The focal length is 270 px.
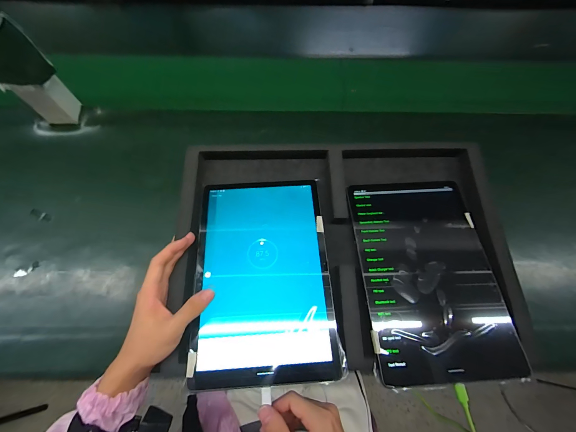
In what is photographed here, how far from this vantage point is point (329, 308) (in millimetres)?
316

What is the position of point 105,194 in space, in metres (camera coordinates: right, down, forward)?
(-0.274, -0.033, 0.398)

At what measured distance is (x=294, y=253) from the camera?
0.344 metres

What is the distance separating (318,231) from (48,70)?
0.423 metres

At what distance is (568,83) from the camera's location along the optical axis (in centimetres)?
49.8

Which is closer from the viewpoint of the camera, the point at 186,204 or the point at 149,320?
the point at 149,320

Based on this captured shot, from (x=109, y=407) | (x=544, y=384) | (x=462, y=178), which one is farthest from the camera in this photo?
(x=544, y=384)

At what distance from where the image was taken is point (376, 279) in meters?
0.333

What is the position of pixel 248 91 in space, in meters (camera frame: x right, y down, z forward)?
(-0.077, -0.241, 0.514)

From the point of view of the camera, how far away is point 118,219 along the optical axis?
0.386 meters

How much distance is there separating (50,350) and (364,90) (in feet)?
2.030

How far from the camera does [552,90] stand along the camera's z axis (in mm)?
487

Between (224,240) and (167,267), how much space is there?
76 mm

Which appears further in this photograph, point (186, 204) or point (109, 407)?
point (186, 204)

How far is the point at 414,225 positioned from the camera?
0.366 m

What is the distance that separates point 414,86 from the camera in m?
0.493

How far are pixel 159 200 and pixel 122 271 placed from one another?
0.365 feet

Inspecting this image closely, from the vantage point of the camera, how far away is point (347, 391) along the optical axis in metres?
0.446

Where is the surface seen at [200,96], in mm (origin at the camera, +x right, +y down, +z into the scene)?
(-165, -226, 503)

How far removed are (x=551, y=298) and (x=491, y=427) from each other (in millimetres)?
802

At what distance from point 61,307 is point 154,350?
175 millimetres

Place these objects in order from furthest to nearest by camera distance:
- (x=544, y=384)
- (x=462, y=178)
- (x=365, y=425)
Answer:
(x=544, y=384) → (x=365, y=425) → (x=462, y=178)

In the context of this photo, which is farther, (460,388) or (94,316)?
(94,316)
